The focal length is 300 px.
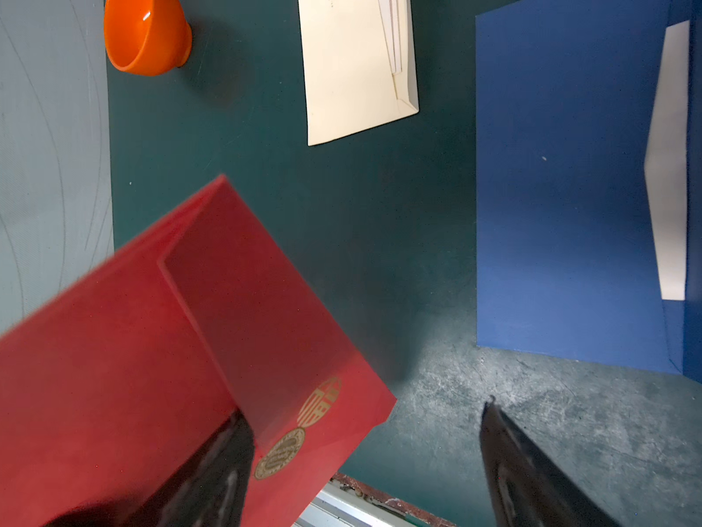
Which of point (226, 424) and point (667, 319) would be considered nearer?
point (226, 424)

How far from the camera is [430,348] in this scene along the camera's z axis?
0.758ft

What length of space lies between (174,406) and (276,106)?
0.964 feet

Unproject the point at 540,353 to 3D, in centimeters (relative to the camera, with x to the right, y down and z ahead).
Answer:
(12.6, 5.5, 19.2)

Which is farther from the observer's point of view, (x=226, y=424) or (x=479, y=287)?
(x=479, y=287)

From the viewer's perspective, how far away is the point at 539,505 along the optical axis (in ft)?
0.219

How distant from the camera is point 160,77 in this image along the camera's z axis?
1.350 ft

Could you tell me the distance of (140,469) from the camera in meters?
0.078

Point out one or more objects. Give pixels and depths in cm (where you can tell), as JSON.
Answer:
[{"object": "gold seal", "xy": [285, 451]}, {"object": "mat", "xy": [387, 205], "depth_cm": 24.5}]

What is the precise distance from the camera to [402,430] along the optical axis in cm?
24.7

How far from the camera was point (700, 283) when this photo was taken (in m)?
0.150

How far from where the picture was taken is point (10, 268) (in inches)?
17.20

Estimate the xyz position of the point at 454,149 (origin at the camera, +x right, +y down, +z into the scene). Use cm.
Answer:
(7.7, -7.9, 21.5)

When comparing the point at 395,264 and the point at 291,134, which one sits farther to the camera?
the point at 291,134

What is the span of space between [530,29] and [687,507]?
0.280 m

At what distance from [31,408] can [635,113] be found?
0.266 m

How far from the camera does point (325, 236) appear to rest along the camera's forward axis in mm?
279

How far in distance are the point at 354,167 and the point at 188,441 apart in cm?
22.1
